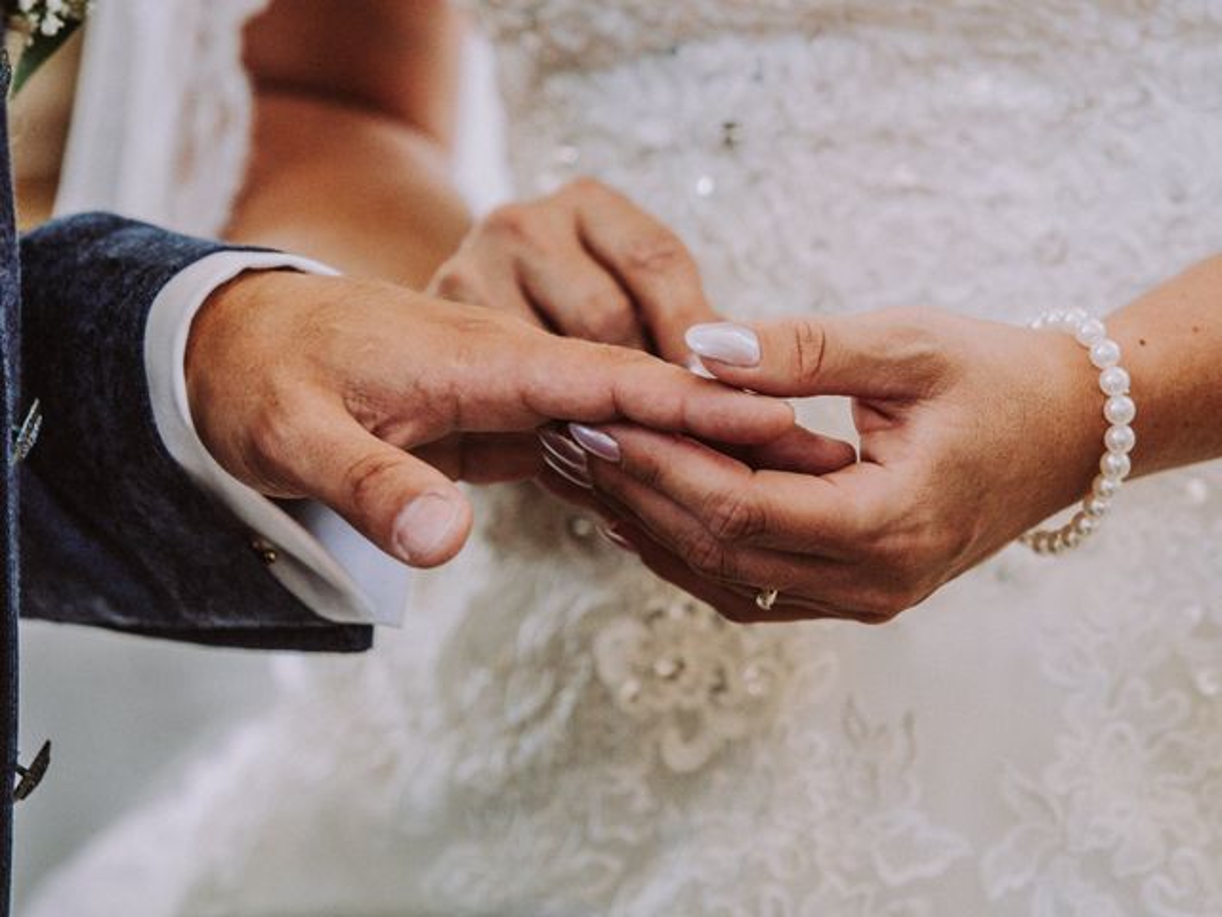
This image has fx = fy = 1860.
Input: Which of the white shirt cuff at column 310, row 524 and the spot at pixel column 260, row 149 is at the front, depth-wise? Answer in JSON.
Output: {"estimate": "white shirt cuff at column 310, row 524"}
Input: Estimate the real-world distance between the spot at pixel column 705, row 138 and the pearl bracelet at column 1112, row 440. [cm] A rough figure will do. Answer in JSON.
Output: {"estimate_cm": 20}
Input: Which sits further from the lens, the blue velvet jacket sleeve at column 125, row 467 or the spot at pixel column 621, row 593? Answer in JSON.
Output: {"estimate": "spot at pixel column 621, row 593"}
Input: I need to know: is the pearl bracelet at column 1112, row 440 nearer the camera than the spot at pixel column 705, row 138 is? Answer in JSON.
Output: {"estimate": true}
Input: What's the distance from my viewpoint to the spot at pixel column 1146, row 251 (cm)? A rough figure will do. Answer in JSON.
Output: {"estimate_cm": 62}
